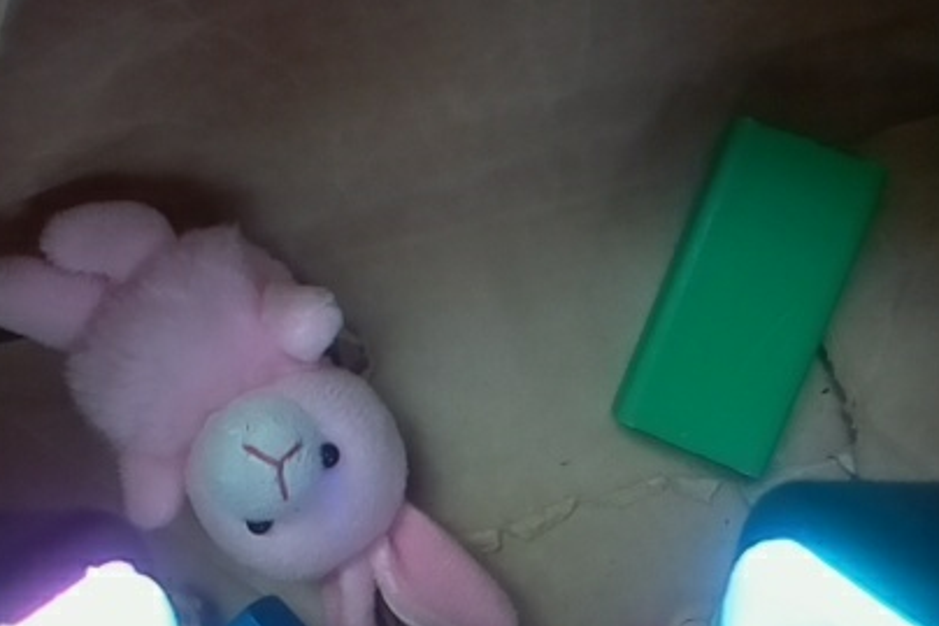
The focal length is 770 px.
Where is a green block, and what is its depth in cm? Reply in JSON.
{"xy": [754, 289], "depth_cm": 13.4}
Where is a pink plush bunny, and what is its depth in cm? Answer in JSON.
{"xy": [254, 410], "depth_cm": 11.7}
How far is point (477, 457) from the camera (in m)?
0.15
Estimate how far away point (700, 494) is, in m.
0.15
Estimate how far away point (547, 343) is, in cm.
15.3
